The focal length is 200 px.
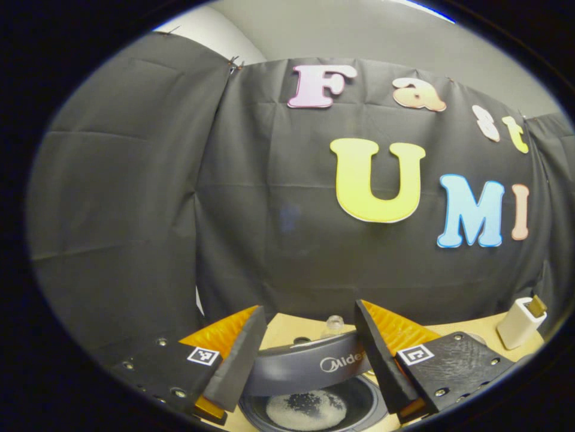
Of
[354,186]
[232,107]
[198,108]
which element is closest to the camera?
[354,186]

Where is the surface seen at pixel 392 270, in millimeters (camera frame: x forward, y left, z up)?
(580, -368, -224)

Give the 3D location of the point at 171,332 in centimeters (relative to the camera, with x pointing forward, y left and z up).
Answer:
(54.8, 50.8, -53.8)

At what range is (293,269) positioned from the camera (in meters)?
0.66

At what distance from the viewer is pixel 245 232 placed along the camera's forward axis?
27.67 inches

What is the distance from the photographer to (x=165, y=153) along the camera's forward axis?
589 mm

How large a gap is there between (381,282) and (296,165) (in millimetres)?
568

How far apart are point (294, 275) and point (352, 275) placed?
0.21 metres

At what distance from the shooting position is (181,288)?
649 millimetres

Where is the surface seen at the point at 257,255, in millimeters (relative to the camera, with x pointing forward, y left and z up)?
(693, 115, -165)

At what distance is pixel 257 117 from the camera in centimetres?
72.1

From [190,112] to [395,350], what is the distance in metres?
0.96

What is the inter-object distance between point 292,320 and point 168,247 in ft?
1.88

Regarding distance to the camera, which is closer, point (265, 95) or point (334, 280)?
point (334, 280)

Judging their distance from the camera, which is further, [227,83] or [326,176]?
[227,83]

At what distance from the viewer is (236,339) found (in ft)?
0.29

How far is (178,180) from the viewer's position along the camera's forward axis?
2.165ft

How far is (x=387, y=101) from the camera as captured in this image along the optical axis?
58.6 centimetres

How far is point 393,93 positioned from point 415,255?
0.78m

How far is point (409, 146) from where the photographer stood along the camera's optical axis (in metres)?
0.54

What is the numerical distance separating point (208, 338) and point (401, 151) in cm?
72.8

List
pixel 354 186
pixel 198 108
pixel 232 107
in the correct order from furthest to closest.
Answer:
1. pixel 232 107
2. pixel 198 108
3. pixel 354 186
